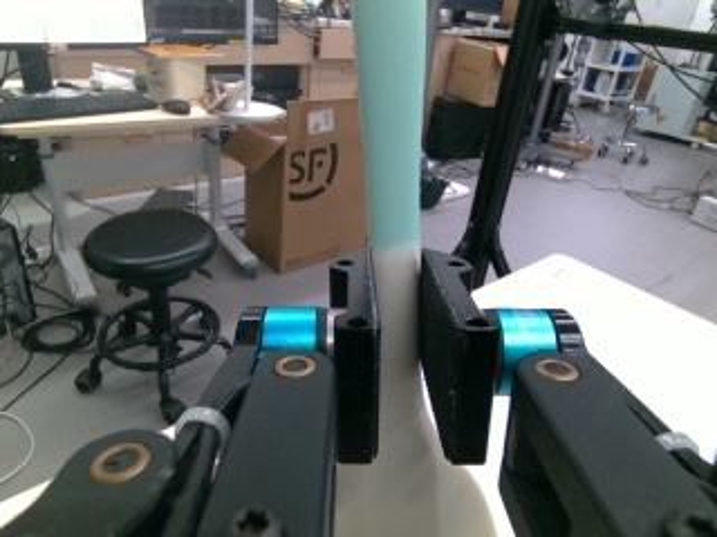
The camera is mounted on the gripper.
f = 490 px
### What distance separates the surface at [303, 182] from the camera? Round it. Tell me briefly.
The camera is 1.8 m from the surface at [303, 182].

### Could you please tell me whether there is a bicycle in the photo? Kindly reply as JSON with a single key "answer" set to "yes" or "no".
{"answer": "no"}

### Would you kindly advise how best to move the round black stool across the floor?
Roll it gently on its casters

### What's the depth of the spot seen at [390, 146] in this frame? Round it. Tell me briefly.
0.1 m or so.

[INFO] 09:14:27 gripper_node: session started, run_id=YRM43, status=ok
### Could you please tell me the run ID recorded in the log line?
YRM43

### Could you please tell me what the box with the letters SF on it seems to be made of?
Brown cardboard

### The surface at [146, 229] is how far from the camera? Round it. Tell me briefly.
The depth is 1.2 m.

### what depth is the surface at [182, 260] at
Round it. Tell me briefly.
That's 1.1 m.

